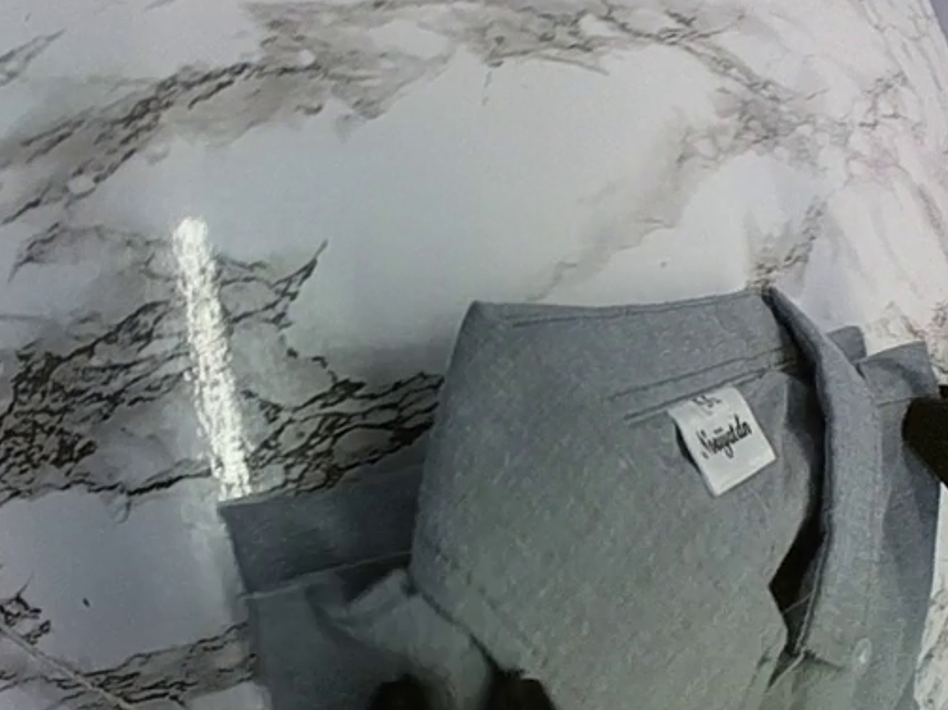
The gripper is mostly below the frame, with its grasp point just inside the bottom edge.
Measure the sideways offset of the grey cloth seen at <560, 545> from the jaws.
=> 0.7 inches right.
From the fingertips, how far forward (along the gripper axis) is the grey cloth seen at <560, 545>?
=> 1.0 inches.
